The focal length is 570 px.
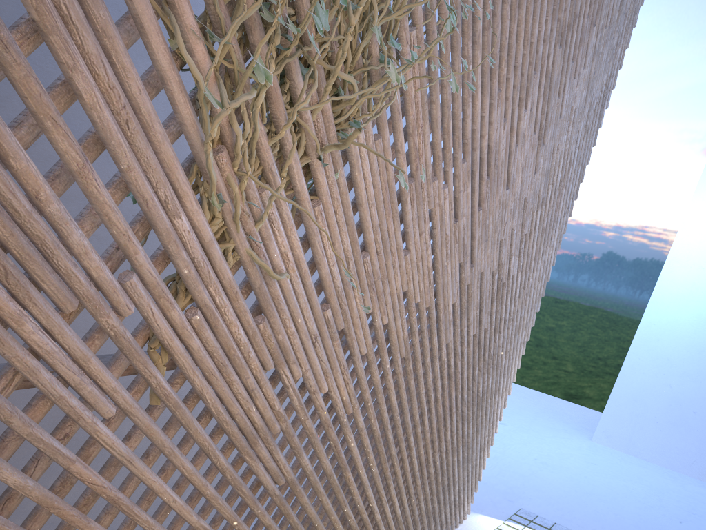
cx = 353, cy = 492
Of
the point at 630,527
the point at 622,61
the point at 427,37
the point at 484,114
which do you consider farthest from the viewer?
the point at 630,527

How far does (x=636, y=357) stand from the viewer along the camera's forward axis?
8014 mm

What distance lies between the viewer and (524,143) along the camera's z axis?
2.63 m

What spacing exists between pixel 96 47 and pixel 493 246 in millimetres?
2331

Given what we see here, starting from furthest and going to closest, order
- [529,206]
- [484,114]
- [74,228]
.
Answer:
[529,206] → [484,114] → [74,228]

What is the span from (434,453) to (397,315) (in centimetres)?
135

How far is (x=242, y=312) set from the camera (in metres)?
1.32

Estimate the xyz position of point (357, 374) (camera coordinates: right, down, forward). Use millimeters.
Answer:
(16, -422, 2013)

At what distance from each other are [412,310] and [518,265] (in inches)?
60.7

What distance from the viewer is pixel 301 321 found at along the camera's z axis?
60.7 inches

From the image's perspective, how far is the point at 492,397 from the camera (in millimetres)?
4110

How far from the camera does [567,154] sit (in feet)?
11.2

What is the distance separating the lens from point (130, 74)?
872mm

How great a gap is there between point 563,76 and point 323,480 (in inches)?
92.0

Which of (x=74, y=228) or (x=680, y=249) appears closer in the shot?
(x=74, y=228)

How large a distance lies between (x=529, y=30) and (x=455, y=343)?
1245 mm

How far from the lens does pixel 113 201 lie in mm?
931

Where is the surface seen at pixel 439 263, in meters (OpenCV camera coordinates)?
(0.34, -0.91, 2.26)

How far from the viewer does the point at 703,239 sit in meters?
7.27

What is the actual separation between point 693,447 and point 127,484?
8448 mm

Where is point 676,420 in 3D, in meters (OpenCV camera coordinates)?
(4.52, -1.01, 7.92)

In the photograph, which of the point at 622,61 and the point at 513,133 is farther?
the point at 622,61

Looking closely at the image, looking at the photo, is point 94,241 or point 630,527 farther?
point 630,527
